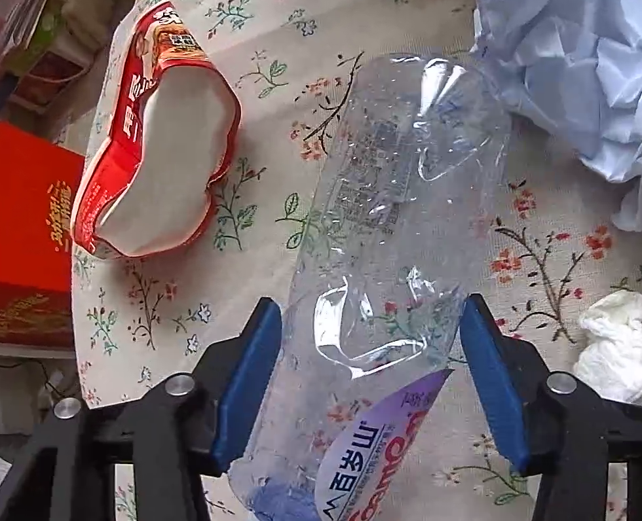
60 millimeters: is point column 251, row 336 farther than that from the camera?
Yes

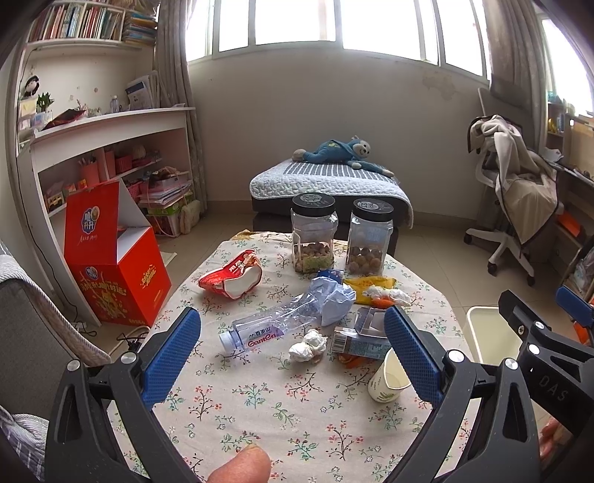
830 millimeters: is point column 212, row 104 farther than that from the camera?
Yes

